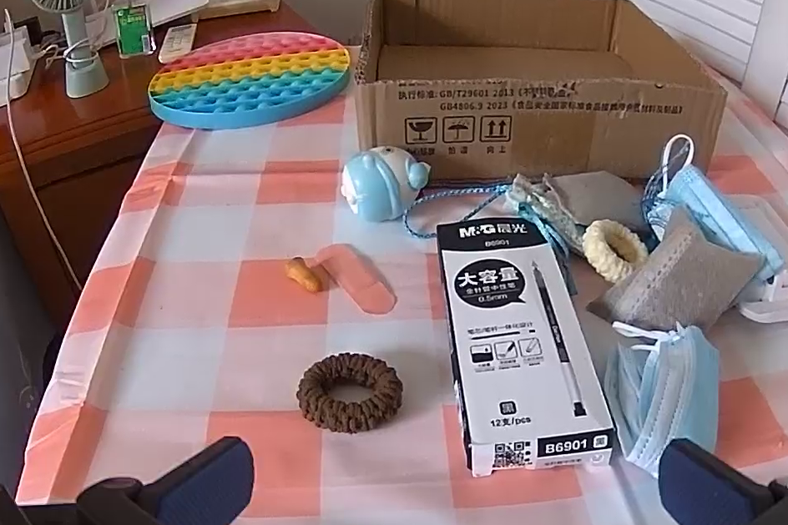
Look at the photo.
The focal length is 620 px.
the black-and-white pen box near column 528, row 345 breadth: 6.5 centimetres
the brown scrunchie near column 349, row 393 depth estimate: 29.2 centimetres
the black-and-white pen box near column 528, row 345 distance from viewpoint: 29.0 centimetres
